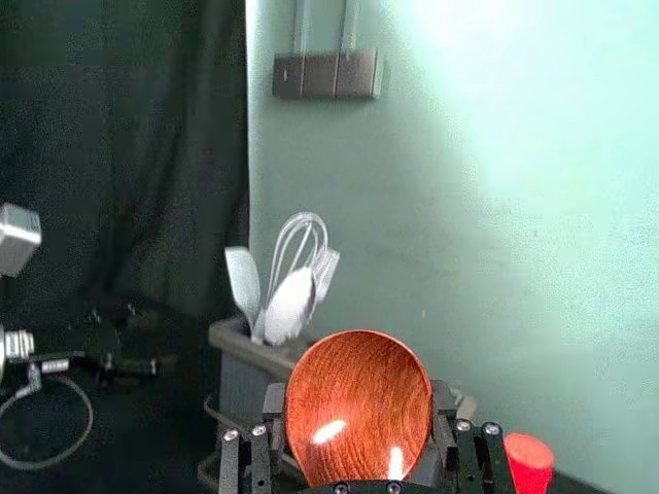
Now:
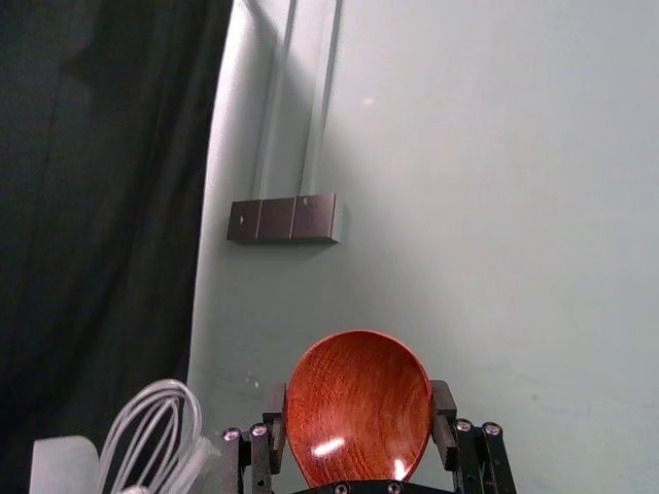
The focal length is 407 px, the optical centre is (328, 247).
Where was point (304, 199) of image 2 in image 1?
[346, 55]
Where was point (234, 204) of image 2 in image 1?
[276, 58]
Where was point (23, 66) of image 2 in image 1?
out of view
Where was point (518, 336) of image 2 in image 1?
[531, 185]
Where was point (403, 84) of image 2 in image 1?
out of view
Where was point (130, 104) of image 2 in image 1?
out of view
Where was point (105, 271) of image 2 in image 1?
[169, 126]
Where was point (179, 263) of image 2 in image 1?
[231, 118]
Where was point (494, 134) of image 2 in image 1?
out of view
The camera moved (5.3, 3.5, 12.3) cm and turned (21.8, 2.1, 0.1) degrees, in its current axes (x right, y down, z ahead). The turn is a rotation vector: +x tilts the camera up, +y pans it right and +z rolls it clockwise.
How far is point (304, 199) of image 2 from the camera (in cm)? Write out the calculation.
In image 1: (346, 55)
Lens distortion: small
Corrected for the turn = (346, 55) rotated by (-21.8, -2.1, -0.1) degrees = (330, 223)
Parallax in x = 330 - 304 = 26 px
Pixels from centre = 330 - 328 = 2 px
Depth = (focal length · move right - pixels from centre · move ahead) / parallax = (407 · 5.3 - 2 · 12.3) / 26 = (2157.1 - 24.6) / 26 = 2132.5 / 26 = 82.0 cm
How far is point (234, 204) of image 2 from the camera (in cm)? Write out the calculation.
In image 1: (276, 58)
Lens distortion: small
Corrected for the turn = (276, 58) rotated by (-21.8, -2.1, -0.1) degrees = (266, 225)
Parallax in x = 266 - 234 = 32 px
Pixels from centre = 266 - 328 = -62 px
Depth = (focal length · move right - pixels from centre · move ahead) / parallax = (407 · 5.3 - (-62) · 12.3) / 32 = (2157.1 - (-762.6)) / 32 = 2919.7 / 32 = 91.2 cm
